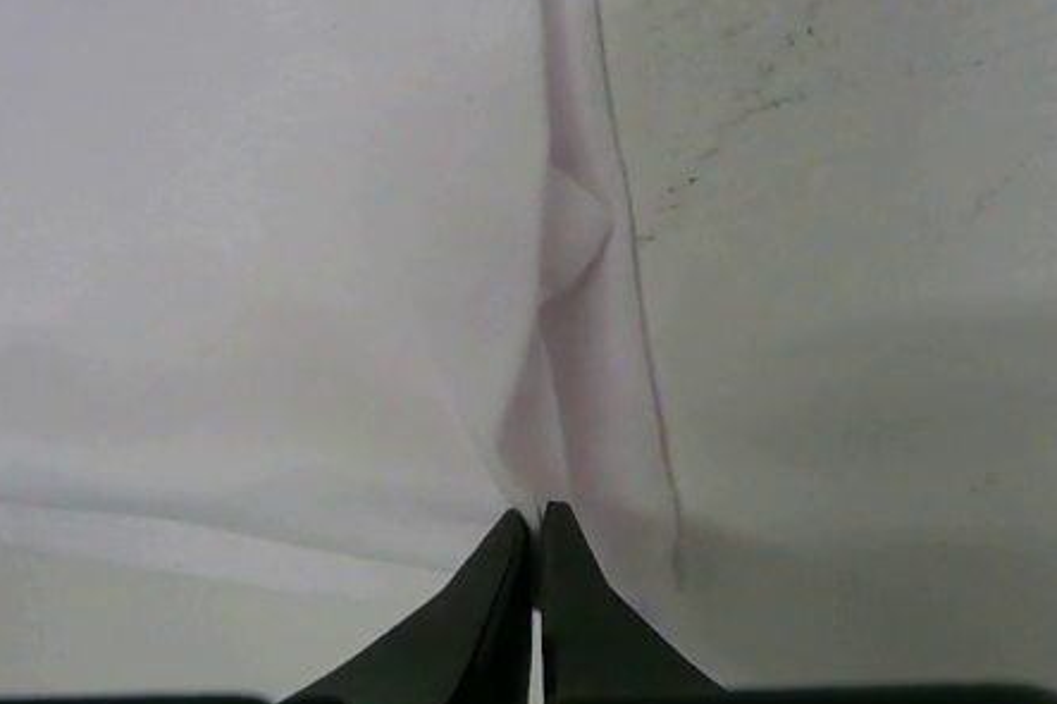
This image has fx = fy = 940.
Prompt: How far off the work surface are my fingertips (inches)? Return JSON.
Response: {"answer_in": 1.0}

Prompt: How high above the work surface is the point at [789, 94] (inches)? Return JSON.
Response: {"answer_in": 0.0}

